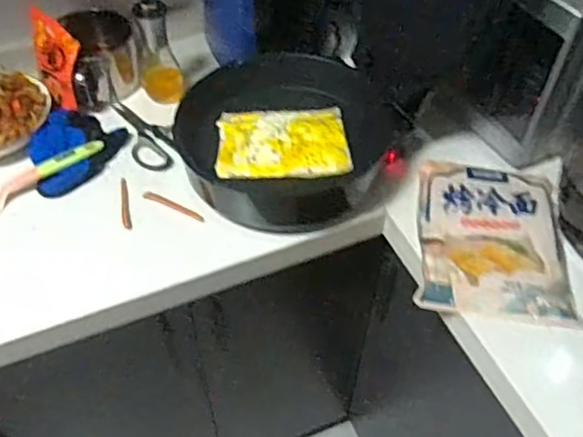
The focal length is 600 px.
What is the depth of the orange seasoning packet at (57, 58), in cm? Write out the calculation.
Edges: (33, 6), (75, 110)
True span ~ 17.1 cm
Apparent span = sqrt((75 - 33)**2 + (110 - 6)**2) = 112 px
Depth = focal length * true span / apparent span = 600 * 17.1 / 112 = 91.6 cm
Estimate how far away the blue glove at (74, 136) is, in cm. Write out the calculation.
Edges: (96, 119), (37, 191)
True span ~ 13.8 cm
Apparent span = sqrt((96 - 37)**2 + (191 - 119)**2) = 93 px
Depth = focal length * true span / apparent span = 600 * 13.8 / 93 = 89.0 cm
